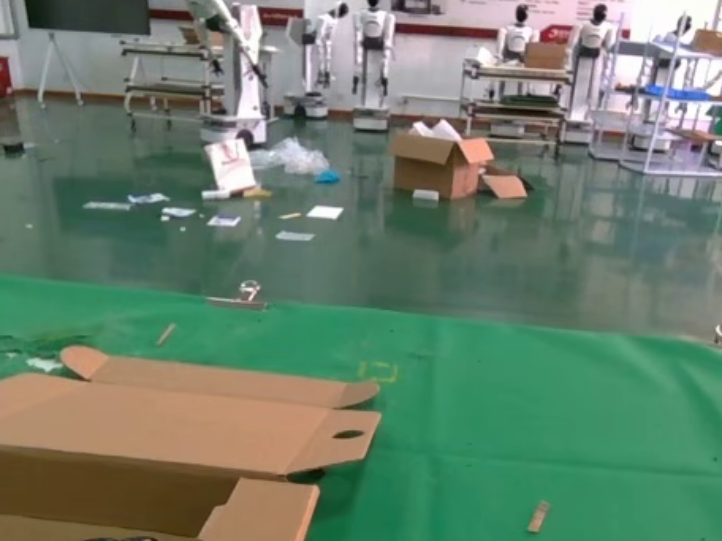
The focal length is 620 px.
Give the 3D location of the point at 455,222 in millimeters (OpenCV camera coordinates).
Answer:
(560, -281, 3677)

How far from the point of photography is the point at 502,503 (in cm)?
44.5

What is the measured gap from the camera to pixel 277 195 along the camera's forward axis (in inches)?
158.44

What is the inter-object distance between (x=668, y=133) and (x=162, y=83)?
451.7 cm

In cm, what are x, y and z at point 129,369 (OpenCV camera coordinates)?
(-22.4, 9.7, 61.1)

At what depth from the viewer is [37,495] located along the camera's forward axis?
420 millimetres

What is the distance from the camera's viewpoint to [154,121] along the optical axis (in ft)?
19.115

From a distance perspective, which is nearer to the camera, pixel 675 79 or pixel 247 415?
pixel 247 415

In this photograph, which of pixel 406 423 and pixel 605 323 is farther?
pixel 605 323

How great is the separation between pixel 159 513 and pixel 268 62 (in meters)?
5.675

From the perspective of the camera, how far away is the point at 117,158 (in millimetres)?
4591

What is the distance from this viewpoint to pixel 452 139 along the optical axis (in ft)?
13.268

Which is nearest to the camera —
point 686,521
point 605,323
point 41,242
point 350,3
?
point 686,521

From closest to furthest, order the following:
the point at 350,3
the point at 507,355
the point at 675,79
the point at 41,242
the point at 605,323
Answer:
the point at 507,355
the point at 605,323
the point at 41,242
the point at 675,79
the point at 350,3

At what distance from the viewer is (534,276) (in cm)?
295.4

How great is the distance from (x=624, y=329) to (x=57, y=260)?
2526 millimetres

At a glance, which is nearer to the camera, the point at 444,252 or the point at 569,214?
the point at 444,252

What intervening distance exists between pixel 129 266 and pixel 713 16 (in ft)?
16.516

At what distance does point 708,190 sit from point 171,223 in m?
3.768

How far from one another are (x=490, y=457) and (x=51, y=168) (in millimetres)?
4417

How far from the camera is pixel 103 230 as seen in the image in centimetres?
330.5

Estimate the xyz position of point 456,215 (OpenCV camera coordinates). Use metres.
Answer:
(0.591, -0.331, 3.814)

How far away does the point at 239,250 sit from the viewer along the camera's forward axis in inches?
123.77
